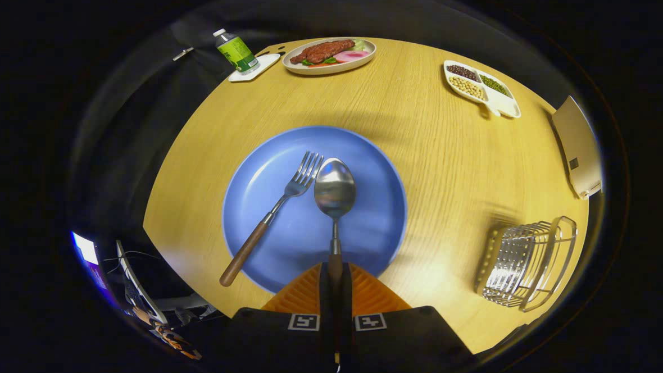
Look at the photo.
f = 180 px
the camera and the round wooden table at (423, 154) more than 10 in apart? Reply YES or NO.

NO

What distance separates the fork at (274, 213) from the camera?

8 in

Of the point at (263, 311) and the blue plate at (367, 171), which one is farther from the camera?

the blue plate at (367, 171)

Not the pixel distance, the real one: how far is the round wooden table at (423, 154) from the small white tray at (255, 68)?

18 in

Looking at this photo, would you say the small white tray at (255, 68) is nearer to the camera than the point at (198, 178)? Reply YES or NO.

NO

what depth is the point at (271, 108) at

11 in

